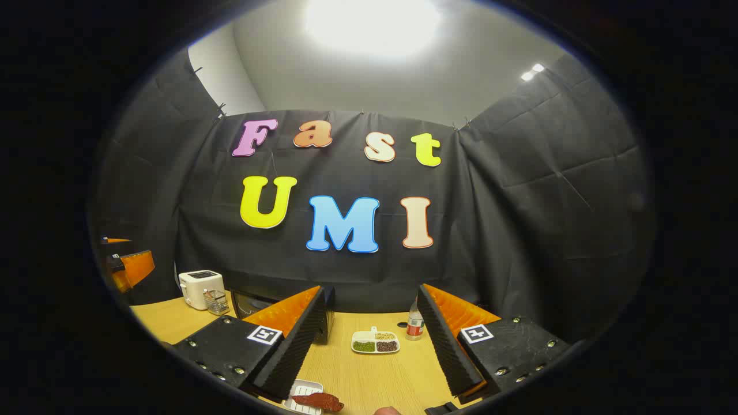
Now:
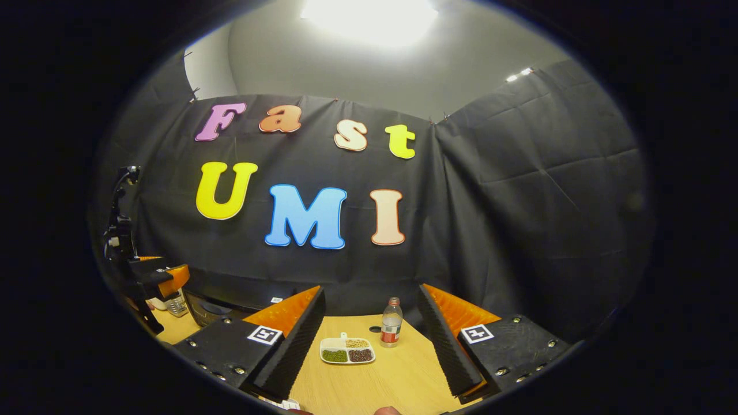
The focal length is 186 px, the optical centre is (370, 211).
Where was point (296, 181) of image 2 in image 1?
[333, 192]
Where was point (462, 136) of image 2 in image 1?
[483, 141]
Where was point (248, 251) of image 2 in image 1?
[291, 255]
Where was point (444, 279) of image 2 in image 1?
[470, 279]
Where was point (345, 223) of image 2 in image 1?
[379, 229]
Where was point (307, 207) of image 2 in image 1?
[343, 216]
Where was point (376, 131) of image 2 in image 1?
[403, 141]
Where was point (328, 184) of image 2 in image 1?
[362, 194]
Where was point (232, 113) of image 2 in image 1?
[265, 129]
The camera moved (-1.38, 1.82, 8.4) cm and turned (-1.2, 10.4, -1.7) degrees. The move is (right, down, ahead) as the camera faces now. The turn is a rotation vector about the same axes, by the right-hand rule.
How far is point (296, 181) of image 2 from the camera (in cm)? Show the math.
Match in image 1: (333, 192)
Lens distortion: small
Without the rotation = (333, 192) rotated by (1.2, -10.4, 1.7) degrees = (297, 185)
Parallax in y = 185 - 181 = 4 px, too small to triangulate
Depth by eye: about 75.6 cm
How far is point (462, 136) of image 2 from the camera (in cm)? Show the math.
Match in image 1: (483, 141)
Lens distortion: too large to triangulate
Depth by eye: about 92.3 cm
